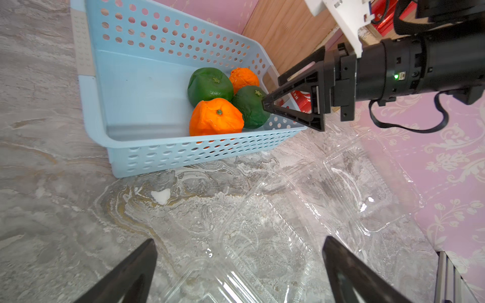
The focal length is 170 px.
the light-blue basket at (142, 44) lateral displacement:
left 15 cm
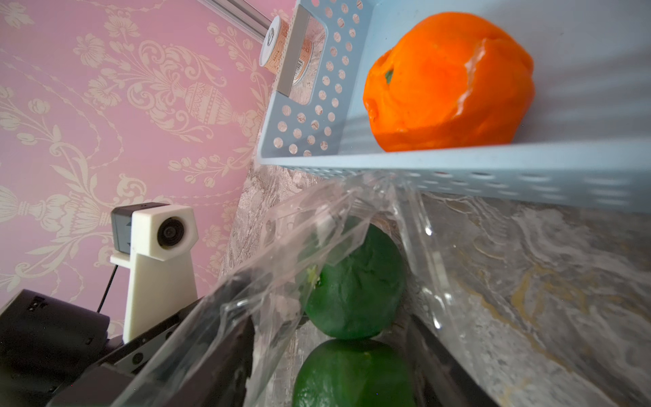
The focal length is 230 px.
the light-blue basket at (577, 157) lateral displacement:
right 6 cm
